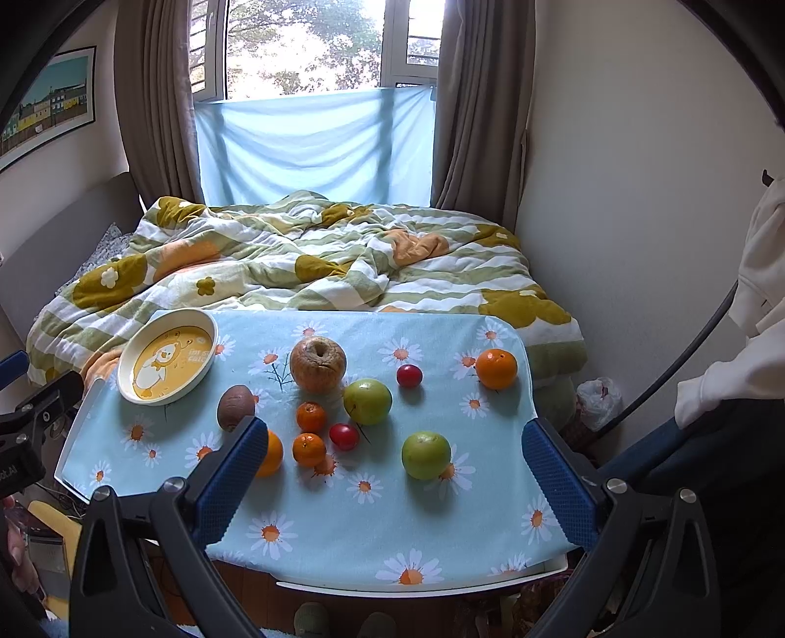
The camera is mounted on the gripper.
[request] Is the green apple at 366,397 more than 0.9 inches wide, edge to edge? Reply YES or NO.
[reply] YES
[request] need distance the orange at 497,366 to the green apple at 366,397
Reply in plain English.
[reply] The 3D distance between the orange at 497,366 and the green apple at 366,397 comes to 6.7 inches.
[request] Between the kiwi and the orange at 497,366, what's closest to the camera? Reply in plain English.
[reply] Looking at the kiwi and the orange at 497,366, the camera sits closer to the kiwi.
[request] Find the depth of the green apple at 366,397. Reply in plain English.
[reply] In camera coordinates, the green apple at 366,397 has a depth of 12.6 inches.
